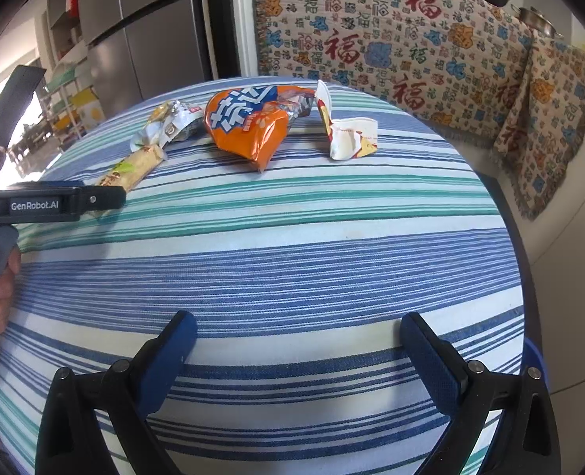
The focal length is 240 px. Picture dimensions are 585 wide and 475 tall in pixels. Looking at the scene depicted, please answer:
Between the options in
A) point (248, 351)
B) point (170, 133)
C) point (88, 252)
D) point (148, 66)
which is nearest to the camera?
point (248, 351)

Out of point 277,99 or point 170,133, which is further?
point 170,133

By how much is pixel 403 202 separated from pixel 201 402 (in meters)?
0.169

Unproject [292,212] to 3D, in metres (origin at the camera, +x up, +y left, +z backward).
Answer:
(0.016, 0.000, -0.154)

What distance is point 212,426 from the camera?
7.7 cm

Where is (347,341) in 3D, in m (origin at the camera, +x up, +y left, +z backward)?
(-0.047, -0.025, -0.102)

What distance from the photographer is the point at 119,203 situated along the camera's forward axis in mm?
158

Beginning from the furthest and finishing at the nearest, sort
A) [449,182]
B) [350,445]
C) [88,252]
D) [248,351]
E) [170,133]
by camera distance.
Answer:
1. [170,133]
2. [449,182]
3. [88,252]
4. [248,351]
5. [350,445]

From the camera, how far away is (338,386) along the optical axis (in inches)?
3.51

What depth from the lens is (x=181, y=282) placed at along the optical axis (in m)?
0.123

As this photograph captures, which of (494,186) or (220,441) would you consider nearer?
(220,441)

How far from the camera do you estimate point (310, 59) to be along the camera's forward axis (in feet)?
2.181

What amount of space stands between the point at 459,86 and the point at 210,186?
33.70 inches

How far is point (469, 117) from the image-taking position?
614 millimetres

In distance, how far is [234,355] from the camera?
0.099m

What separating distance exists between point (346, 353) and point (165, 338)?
0.254 feet

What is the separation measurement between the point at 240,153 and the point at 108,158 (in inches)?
7.77

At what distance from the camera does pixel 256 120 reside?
0.165 m

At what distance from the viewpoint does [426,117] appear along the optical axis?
0.689 meters

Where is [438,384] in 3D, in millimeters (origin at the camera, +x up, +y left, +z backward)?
(-51, -51, -63)

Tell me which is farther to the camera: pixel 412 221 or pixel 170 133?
pixel 170 133

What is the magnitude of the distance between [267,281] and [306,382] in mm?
54

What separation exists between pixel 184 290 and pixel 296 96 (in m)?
0.160
